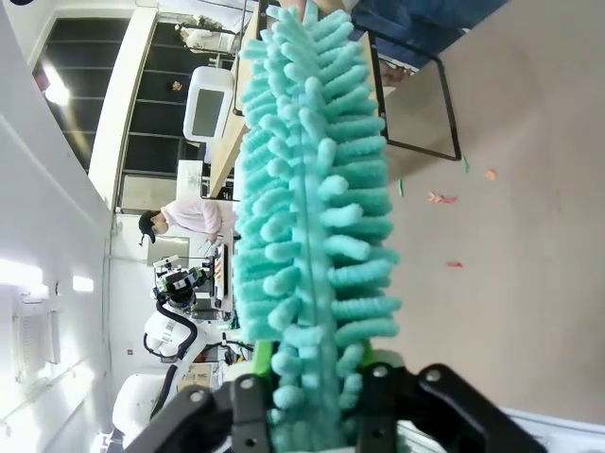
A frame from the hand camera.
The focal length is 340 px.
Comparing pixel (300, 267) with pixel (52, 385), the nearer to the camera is pixel (300, 267).
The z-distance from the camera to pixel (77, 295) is 12 ft.
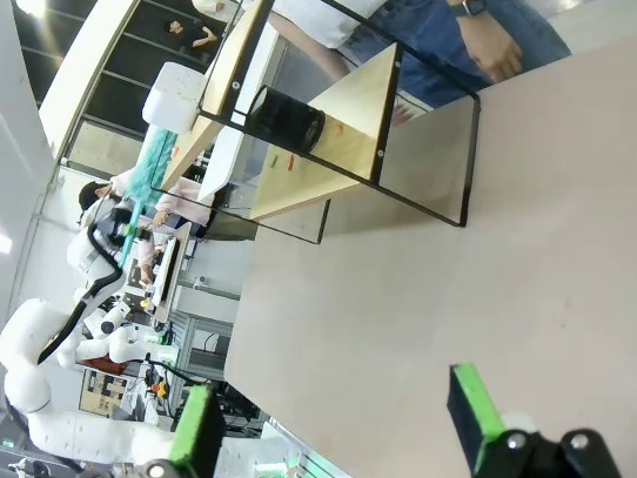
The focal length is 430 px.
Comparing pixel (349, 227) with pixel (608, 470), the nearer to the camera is pixel (608, 470).
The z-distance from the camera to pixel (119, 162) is 16 ft.
